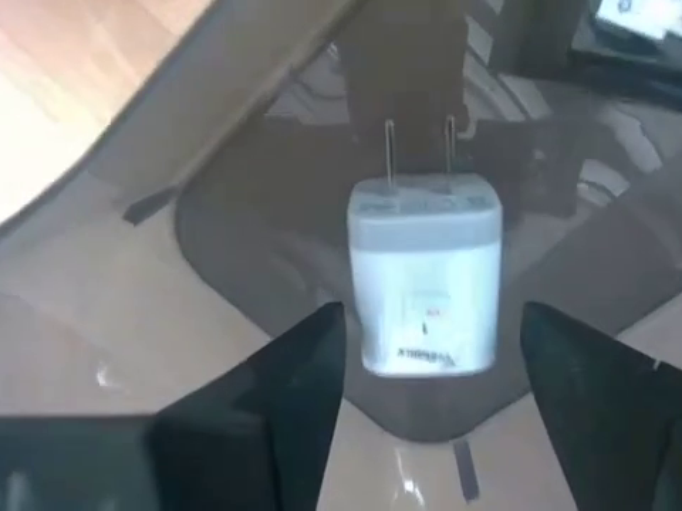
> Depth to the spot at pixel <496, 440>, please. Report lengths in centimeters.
approximately 15.2 centimeters
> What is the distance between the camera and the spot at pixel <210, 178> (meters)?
approximately 0.124 meters
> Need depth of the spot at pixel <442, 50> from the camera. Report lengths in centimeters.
approximately 10.7 centimeters
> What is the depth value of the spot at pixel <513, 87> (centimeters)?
approximately 10.9 centimeters
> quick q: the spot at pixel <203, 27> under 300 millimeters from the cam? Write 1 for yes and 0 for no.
1
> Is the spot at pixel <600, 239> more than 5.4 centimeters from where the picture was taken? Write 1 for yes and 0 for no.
1
